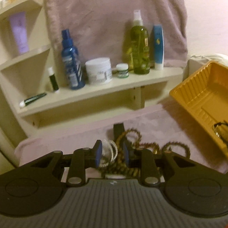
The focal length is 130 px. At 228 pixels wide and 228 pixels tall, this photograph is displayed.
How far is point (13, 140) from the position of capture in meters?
0.41

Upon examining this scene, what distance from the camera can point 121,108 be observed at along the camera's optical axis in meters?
0.41

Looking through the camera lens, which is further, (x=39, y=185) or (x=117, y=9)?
(x=117, y=9)

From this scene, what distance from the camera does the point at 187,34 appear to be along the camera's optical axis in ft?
1.28

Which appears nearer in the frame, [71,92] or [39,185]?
[39,185]

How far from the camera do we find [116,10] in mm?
263

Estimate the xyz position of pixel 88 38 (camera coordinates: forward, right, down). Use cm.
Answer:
(29.2, -6.5, -19.3)

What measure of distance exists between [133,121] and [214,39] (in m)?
0.60

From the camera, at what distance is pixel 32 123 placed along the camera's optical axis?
0.34 metres

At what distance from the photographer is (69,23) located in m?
0.25

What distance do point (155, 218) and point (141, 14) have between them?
16.07 inches

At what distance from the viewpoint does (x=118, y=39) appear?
313mm

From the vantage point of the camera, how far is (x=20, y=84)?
0.975 ft

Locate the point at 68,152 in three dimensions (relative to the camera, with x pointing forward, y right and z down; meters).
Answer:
(0.277, -0.104, 0.089)

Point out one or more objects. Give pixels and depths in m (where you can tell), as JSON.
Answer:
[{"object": "white ribbed bracelet", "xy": [110, 151]}, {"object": "orange plastic tray", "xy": [195, 91], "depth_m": 0.349}, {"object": "dark ring-like bracelet", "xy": [225, 133]}, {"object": "pale pink cloth", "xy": [74, 136], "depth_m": 0.316}, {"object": "pink towel", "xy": [99, 26], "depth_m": 0.279}, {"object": "cream shelf", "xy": [99, 94], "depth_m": 0.303}]

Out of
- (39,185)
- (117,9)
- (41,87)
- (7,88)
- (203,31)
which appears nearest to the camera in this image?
(39,185)

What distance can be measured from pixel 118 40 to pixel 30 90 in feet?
0.97

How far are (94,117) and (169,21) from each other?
38.4cm
